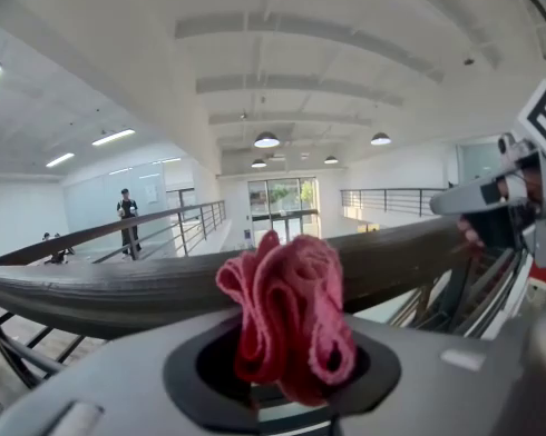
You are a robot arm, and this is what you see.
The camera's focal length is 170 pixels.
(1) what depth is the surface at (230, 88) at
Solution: It's about 305.5 centimeters away.
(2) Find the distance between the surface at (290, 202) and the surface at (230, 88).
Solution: Around 577.1 centimeters, point to point.
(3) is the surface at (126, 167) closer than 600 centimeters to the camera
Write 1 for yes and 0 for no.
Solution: 1
